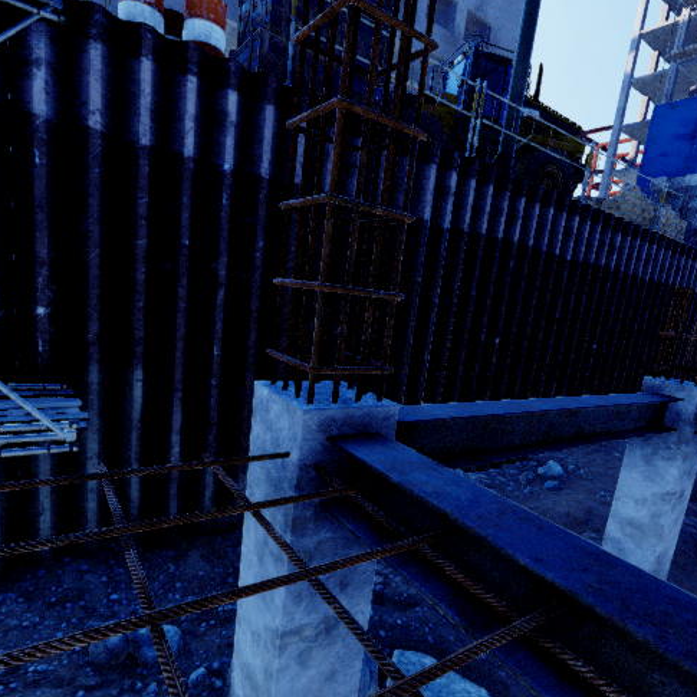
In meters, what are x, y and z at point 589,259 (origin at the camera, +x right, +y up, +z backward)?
(5.86, 2.11, -11.20)

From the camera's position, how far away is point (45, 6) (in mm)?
4953

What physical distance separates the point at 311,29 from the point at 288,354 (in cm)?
157

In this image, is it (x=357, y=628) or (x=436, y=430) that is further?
(x=436, y=430)

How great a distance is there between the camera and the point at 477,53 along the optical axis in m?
13.1

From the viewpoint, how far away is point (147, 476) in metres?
6.33

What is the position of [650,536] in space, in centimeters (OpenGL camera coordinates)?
(366, -229, -530)

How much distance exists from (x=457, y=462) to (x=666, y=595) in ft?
6.48

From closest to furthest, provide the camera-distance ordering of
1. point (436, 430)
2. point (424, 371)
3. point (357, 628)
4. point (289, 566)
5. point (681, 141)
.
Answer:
point (357, 628), point (289, 566), point (436, 430), point (424, 371), point (681, 141)

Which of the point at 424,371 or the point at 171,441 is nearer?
the point at 171,441

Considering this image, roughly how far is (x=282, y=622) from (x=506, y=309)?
883cm

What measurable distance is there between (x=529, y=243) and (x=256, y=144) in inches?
240

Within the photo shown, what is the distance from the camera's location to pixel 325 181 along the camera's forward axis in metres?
7.00

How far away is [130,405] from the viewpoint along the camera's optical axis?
600 centimetres

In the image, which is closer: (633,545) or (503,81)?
(633,545)

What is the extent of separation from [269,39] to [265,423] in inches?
261

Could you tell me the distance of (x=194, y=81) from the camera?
5849mm

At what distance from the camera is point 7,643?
4.73m

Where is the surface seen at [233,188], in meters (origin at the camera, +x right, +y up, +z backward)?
(-1.51, 2.07, -6.33)

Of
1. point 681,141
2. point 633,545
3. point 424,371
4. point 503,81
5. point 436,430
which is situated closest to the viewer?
point 436,430

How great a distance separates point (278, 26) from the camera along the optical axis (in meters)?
7.18

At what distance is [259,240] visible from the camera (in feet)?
21.6

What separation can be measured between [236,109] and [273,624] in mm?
5954
